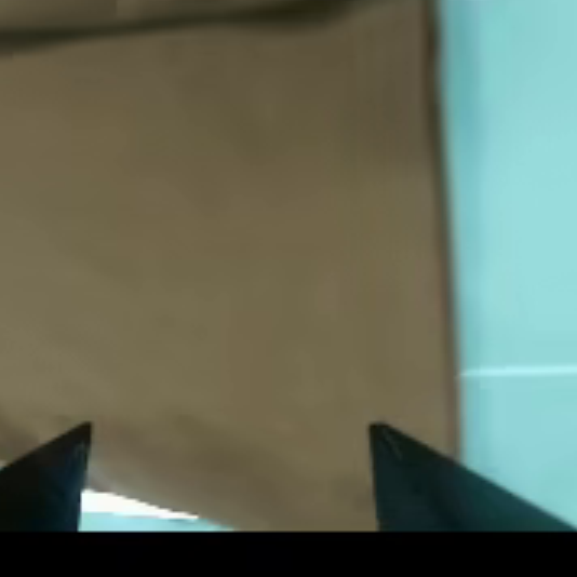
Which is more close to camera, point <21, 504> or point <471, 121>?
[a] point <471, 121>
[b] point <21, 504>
b
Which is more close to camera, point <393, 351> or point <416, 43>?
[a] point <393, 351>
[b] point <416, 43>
b
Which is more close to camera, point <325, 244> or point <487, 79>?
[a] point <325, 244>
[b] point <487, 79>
b
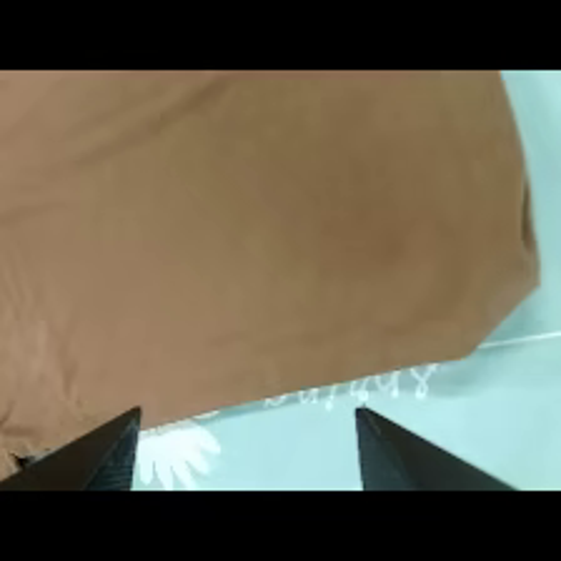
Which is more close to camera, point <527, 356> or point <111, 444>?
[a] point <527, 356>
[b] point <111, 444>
b
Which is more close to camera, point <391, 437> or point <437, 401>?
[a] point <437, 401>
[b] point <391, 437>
b
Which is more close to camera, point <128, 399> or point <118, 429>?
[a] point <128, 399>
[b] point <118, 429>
b
